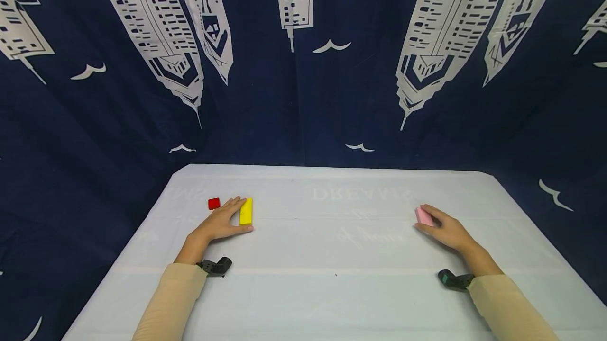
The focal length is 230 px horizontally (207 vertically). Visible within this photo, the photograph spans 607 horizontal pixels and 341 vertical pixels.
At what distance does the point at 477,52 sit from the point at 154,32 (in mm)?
638

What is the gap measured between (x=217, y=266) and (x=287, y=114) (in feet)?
1.40

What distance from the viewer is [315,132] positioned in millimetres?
637

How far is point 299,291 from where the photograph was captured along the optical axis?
1.467ft

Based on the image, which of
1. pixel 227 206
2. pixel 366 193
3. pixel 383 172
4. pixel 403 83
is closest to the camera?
pixel 403 83

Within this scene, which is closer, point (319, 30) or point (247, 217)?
point (319, 30)

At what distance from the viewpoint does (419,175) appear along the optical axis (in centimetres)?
70.8

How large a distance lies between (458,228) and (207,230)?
54.9 cm

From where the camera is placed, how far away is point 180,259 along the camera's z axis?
0.44 meters

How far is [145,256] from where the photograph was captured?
50.9cm

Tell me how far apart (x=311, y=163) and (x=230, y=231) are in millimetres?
349

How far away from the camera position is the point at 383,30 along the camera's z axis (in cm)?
44.1

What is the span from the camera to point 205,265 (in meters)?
0.45

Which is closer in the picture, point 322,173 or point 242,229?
point 242,229

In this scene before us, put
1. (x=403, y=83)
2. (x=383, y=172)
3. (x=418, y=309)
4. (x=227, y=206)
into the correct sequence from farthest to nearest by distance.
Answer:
(x=383, y=172) → (x=227, y=206) → (x=403, y=83) → (x=418, y=309)

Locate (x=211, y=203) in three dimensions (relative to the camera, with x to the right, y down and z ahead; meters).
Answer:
(-0.237, 0.100, 0.626)

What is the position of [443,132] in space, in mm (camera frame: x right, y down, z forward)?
(387, -113, 597)

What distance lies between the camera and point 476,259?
0.44 metres

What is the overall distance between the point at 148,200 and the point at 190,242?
291 millimetres

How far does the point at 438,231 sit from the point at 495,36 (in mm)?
433

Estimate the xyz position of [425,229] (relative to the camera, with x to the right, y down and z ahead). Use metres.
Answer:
(0.300, 0.152, 0.527)

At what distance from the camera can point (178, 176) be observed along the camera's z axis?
728 millimetres

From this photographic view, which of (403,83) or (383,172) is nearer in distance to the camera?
(403,83)
